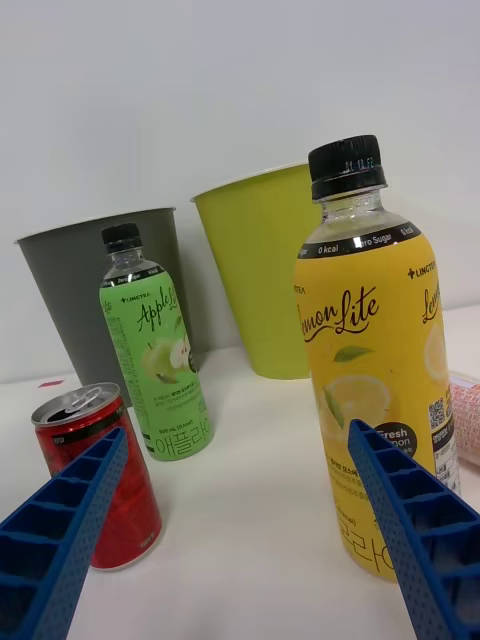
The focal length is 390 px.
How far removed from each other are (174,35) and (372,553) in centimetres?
60.1

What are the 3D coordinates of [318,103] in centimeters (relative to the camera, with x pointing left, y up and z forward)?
(-10.5, 28.6, 51.1)

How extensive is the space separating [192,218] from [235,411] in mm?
307

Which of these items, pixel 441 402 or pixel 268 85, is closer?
pixel 441 402

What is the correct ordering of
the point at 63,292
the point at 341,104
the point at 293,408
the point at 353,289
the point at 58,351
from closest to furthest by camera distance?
1. the point at 353,289
2. the point at 293,408
3. the point at 63,292
4. the point at 341,104
5. the point at 58,351

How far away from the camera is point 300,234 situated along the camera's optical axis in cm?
40.3

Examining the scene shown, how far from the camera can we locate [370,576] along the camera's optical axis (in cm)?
20.0

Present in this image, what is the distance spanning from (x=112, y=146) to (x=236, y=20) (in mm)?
233

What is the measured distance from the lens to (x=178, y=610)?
20.5 centimetres

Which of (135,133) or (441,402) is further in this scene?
(135,133)

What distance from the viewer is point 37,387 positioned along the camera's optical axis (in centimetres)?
66.9

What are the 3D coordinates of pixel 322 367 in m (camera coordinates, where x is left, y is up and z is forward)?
(-0.037, -0.021, 0.176)

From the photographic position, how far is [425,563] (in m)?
0.084

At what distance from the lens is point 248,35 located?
1.629ft

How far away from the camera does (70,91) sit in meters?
0.546

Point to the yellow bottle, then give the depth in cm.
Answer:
[374,340], 15.8 cm

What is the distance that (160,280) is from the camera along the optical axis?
32.1 cm

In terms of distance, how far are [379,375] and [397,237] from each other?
56 millimetres
